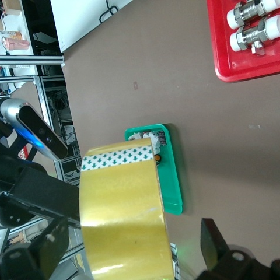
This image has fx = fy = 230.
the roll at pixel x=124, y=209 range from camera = 5.4 inches
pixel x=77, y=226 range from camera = 8.9 inches
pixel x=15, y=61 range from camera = 43.9 inches
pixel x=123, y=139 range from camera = 41.0 inches
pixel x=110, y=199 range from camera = 5.5 inches
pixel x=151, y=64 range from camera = 30.9 inches
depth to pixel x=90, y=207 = 5.5 inches
